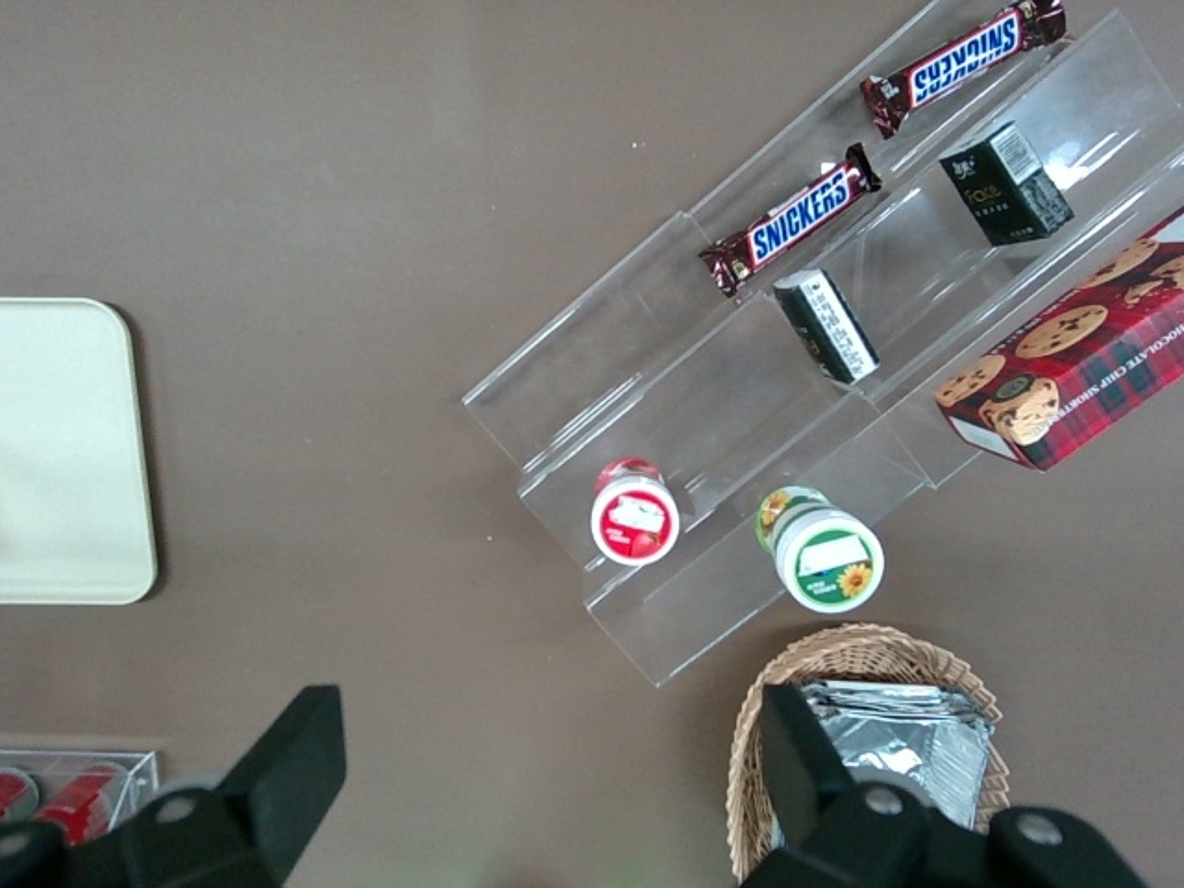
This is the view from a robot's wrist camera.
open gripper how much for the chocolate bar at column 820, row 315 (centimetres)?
3.5
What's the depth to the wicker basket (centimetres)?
62.2
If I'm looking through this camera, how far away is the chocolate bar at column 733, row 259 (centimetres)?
51.7
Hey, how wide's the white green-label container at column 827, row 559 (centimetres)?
4.8
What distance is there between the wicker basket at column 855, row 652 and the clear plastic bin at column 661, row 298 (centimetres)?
33.8
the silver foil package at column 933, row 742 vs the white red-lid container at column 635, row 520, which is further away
silver foil package
